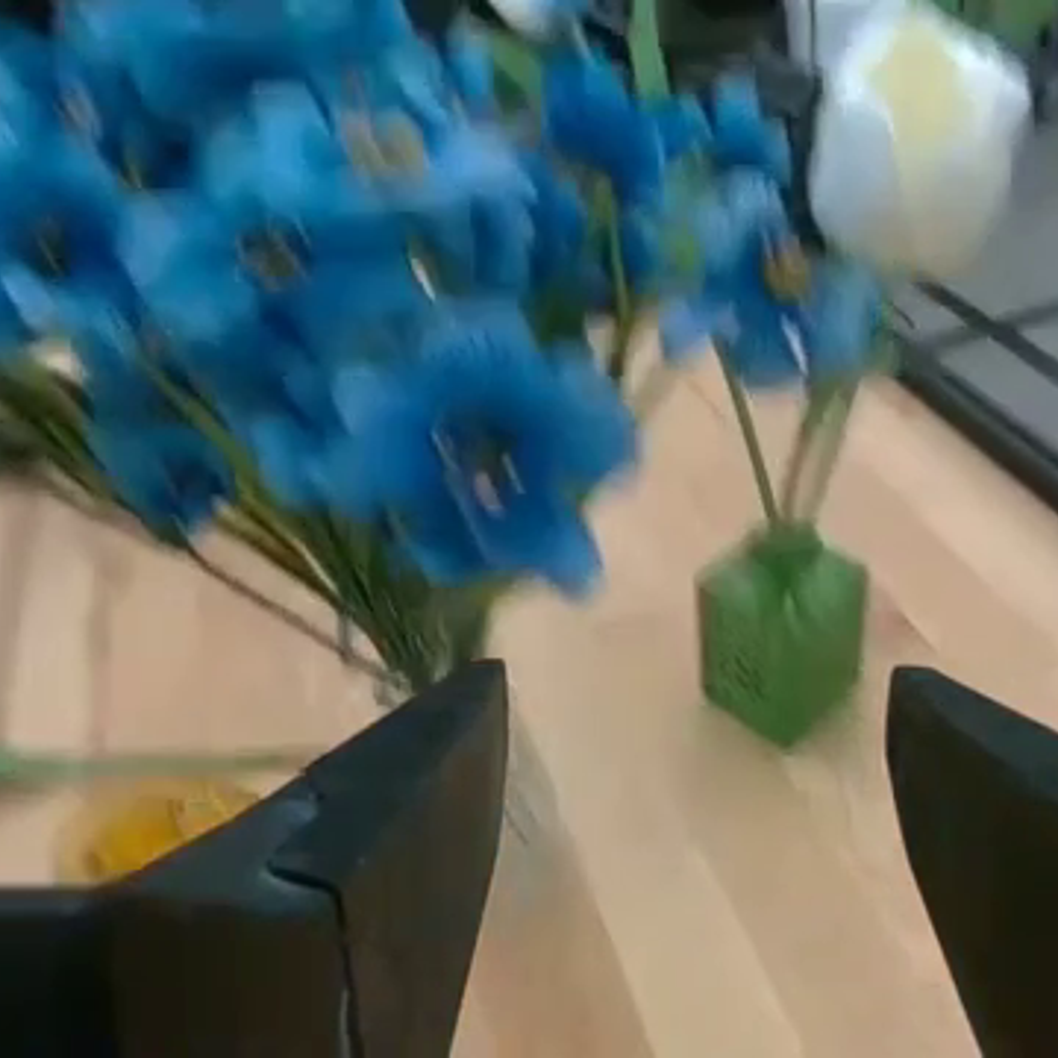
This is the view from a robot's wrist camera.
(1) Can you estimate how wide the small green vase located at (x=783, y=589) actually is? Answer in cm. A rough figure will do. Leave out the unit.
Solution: 7
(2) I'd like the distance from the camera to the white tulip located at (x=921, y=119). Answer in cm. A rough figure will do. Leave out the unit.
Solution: 14
